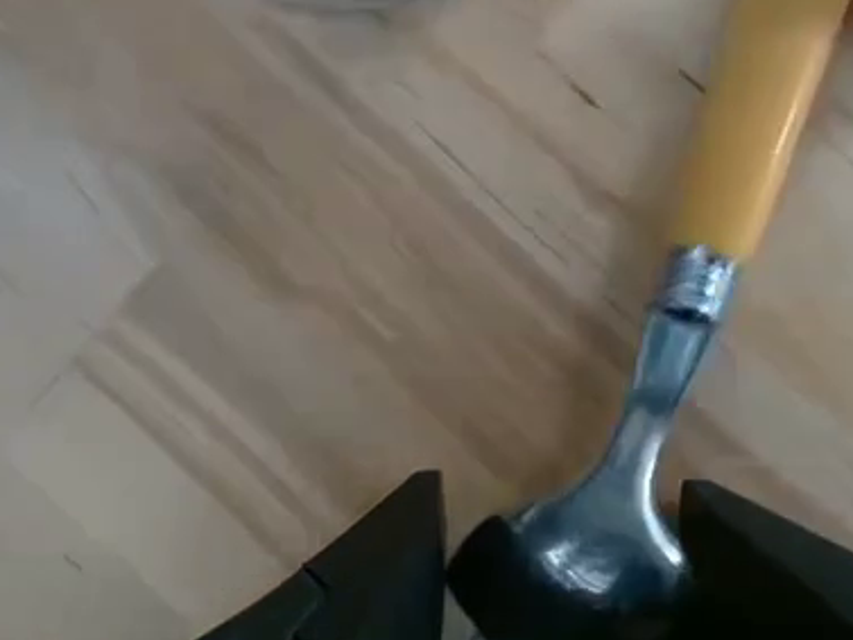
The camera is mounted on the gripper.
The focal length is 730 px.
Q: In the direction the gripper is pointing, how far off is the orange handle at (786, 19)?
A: It's 23mm.
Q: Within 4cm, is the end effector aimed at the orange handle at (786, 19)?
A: nope
